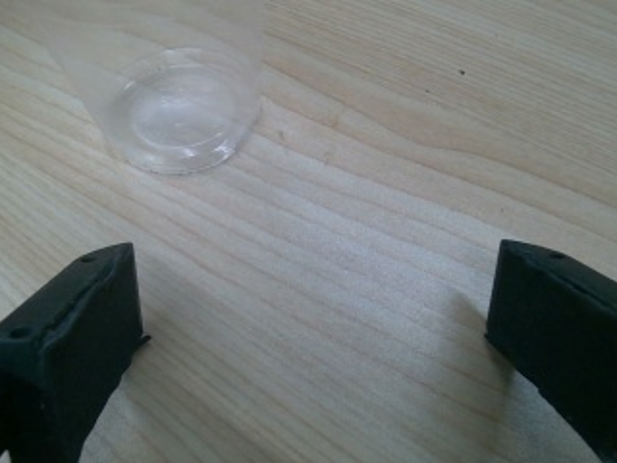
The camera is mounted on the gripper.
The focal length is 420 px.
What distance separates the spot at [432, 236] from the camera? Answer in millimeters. 113
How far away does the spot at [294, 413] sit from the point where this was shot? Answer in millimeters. 90
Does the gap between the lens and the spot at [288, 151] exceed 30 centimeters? No.
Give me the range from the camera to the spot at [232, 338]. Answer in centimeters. 9.7
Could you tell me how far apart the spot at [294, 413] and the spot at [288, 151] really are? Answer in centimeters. 7.2
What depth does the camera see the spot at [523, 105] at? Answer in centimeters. 13.8
